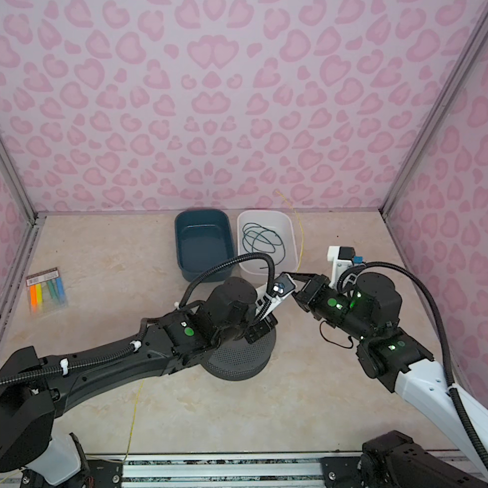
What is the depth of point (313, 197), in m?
1.227
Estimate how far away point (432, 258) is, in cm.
105.9
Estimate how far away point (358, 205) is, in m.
1.269
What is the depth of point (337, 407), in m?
0.842
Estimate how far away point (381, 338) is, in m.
0.592
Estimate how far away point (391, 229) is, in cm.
124.9
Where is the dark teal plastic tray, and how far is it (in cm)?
(206, 237), 117.1 cm
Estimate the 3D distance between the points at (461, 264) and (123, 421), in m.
0.914
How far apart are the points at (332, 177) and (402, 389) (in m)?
0.764
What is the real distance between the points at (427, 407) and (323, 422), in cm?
35.1
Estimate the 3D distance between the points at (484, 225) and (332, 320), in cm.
52.0
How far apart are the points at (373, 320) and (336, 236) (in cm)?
62.0
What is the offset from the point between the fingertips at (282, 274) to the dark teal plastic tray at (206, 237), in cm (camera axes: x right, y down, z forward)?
-14.1, -8.6, 40.1
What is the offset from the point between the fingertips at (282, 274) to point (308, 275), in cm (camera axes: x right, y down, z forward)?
3.8, -0.2, -4.7
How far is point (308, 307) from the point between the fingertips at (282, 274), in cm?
11.1
